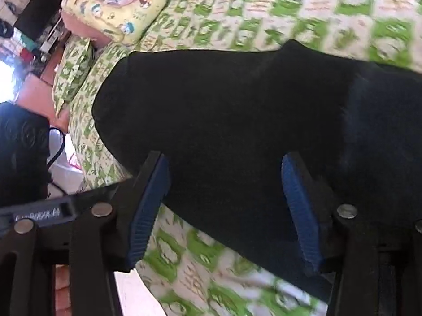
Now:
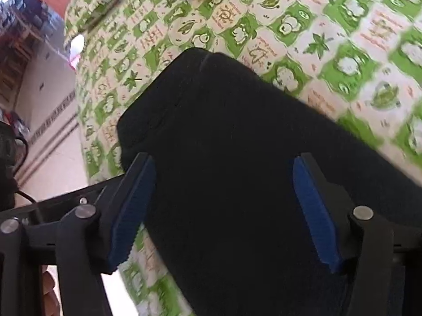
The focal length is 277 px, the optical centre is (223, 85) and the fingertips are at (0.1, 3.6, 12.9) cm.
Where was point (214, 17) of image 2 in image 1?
[141, 47]
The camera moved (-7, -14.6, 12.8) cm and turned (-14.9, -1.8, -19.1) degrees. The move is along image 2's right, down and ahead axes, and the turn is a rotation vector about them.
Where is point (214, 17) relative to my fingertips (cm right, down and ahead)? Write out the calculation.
Same point in image 1: (141, 47)
Lens distortion: small
With the camera's turn undone = (141, 47) rotated by (14.9, 1.8, 19.1) degrees = (174, -55)
Disparity in y = -55 - 17 = -72 px
Pixels from centre = -55 - 85 = -140 px
Depth = (focal length * move down - pixels from centre * move ahead) / disparity = (277 * (-14.6) - (-140) * 12.8) / (-72) = (-4044.2 - (-1792)) / (-72) = -2252.2 / (-72) = 31.3 cm
Right of the camera: about -1.1 cm
Down from the camera: about -7.9 cm
From the fingertips = (right, down, depth) - fingertips = (-1.1, -7.9, 31.3) - (0.1, 3.6, 12.9) = (-1.2, -11.5, 18.4) cm
Between the fingers? no
